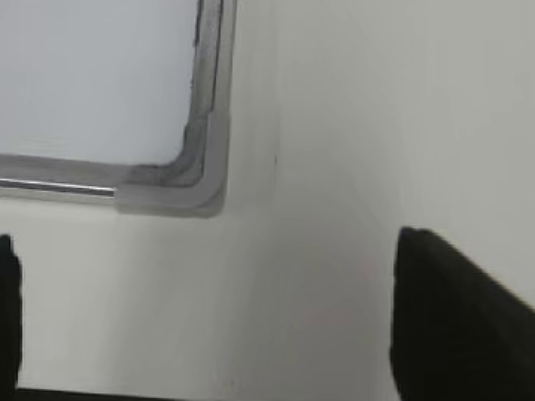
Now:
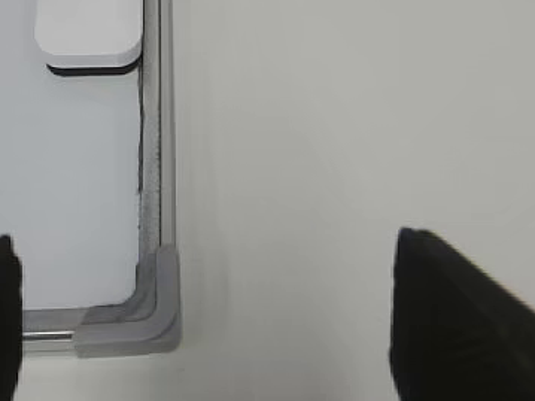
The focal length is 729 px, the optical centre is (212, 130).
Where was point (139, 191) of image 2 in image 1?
[195, 44]
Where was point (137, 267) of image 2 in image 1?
[186, 128]
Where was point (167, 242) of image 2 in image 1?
[220, 106]
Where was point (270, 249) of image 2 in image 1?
[327, 124]
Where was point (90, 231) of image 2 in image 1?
[139, 84]
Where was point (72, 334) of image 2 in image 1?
[114, 191]
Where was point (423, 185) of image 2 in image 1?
[505, 72]
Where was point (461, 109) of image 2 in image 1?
out of view
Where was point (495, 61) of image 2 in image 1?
out of view
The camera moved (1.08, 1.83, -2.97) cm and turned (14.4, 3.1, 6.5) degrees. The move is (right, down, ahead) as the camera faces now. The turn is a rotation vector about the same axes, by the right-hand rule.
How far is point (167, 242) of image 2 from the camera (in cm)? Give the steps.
Match in image 1: (220, 106)
Lens distortion: small
With the camera's turn undone = (220, 106) rotated by (-14.4, -3.1, -6.5) degrees = (188, 293)
Disparity in y = 293 - 242 = 51 px
Pixels from centre = 293 - 130 = 163 px
Depth = (focal length × move down - pixels from centre × move ahead) / disparity = (729 × 1.83 - 163 × (-2.97)) / 51 = (1334.07 - (-484.11)) / 51 = 1818.18 / 51 = 35.7 cm
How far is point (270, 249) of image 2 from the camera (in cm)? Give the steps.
Match in image 1: (327, 124)
Lens distortion: small
With the camera's turn undone = (327, 124) rotated by (-14.4, -3.1, -6.5) degrees = (299, 299)
Disparity in y = 299 - 249 = 50 px
Pixels from centre = 299 - 130 = 169 px
Depth = (focal length × move down - pixels from centre × move ahead) / disparity = (729 × 1.83 - 169 × (-2.97)) / 50 = (1334.07 - (-501.93)) / 50 = 1836 / 50 = 36.7 cm
